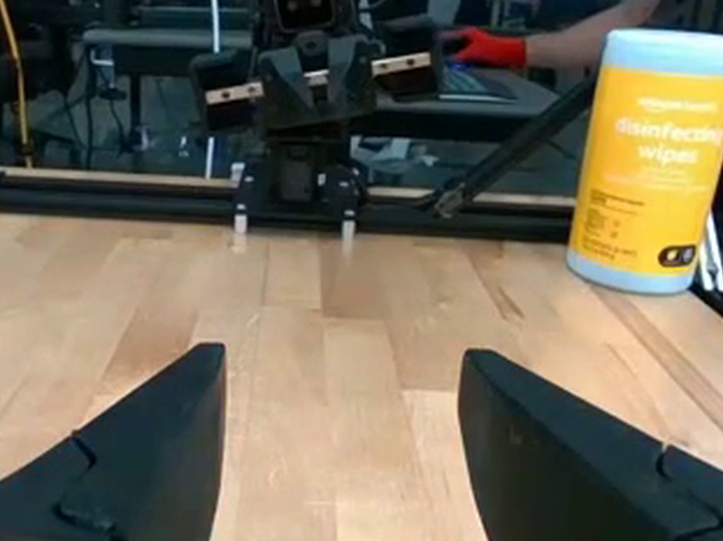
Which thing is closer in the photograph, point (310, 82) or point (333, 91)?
point (333, 91)

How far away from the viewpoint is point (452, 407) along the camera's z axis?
0.471m

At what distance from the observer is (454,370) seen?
0.517m

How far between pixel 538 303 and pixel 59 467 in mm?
600

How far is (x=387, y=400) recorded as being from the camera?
0.469 metres

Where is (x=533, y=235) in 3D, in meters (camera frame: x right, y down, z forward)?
(0.172, -0.036, 0.789)

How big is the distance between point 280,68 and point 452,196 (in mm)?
286

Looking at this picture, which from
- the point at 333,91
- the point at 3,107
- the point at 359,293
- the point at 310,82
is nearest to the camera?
the point at 333,91

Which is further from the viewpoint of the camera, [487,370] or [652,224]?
[652,224]

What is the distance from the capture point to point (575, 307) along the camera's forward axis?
0.638m

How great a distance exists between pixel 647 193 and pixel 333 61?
290 millimetres

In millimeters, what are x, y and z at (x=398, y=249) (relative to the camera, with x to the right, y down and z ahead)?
(33, -20, 726)

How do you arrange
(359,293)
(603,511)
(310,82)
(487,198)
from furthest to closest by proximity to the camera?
1. (487,198)
2. (359,293)
3. (310,82)
4. (603,511)

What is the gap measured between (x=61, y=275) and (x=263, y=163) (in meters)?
0.261

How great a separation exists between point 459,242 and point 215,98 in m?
0.304

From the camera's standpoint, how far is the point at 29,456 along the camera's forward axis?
1.243ft

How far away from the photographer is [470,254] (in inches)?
29.06

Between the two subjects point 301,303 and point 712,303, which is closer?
point 301,303

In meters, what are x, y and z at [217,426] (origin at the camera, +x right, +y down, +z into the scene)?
(-0.018, 0.019, 0.093)

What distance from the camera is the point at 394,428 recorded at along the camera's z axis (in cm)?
44.2

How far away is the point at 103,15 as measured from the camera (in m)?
1.166

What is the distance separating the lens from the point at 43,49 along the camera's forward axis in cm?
322.8

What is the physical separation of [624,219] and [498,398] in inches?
23.99
